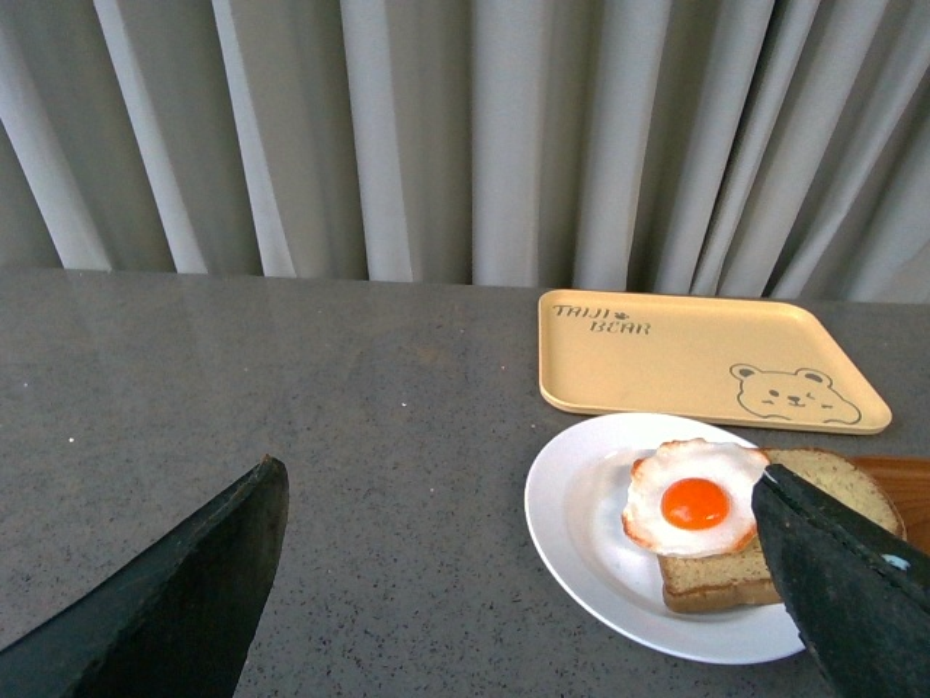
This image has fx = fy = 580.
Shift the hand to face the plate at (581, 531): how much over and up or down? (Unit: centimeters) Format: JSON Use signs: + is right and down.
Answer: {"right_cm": 7.1, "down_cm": 22.7}
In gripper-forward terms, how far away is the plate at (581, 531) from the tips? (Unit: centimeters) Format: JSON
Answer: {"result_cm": 20.1}
